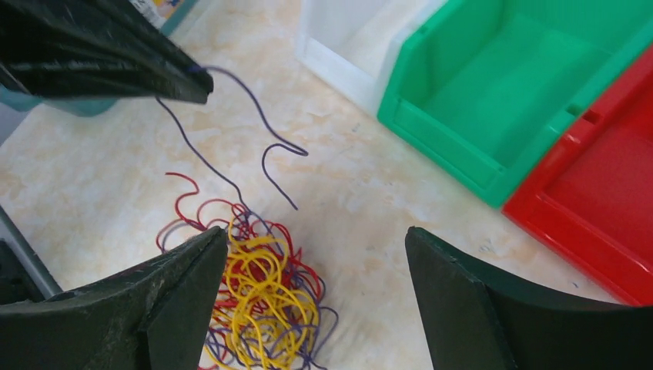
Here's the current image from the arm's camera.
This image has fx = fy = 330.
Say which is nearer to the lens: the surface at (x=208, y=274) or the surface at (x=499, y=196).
The surface at (x=208, y=274) is nearer.
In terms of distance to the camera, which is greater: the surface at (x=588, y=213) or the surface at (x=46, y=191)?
That would be the surface at (x=46, y=191).
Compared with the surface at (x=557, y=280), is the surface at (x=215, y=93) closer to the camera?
nope
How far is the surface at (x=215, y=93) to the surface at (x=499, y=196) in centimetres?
32.9 cm
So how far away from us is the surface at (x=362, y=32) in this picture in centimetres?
Looks like 35.8 cm.
